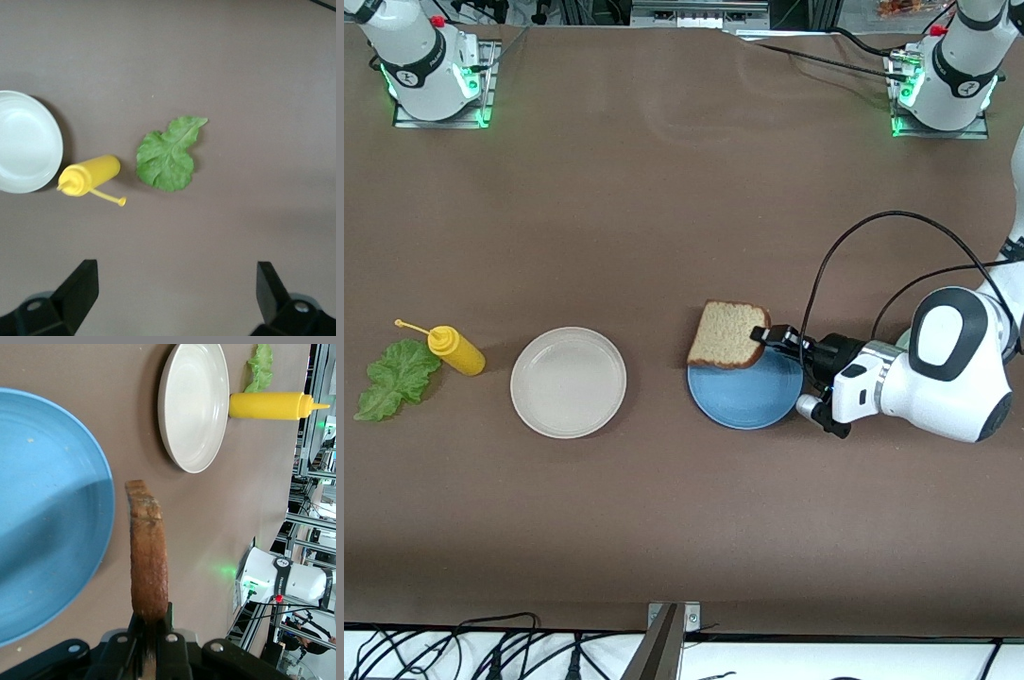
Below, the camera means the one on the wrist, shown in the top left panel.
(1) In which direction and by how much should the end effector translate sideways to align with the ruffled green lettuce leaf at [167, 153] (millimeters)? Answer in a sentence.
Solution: I need to move sideways to line up with the ruffled green lettuce leaf at [167, 153], and the move is 43 millimeters to the left.
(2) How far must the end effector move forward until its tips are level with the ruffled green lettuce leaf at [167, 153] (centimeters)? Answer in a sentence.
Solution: To be level with the ruffled green lettuce leaf at [167, 153], the gripper must still advance 36.6 centimeters.
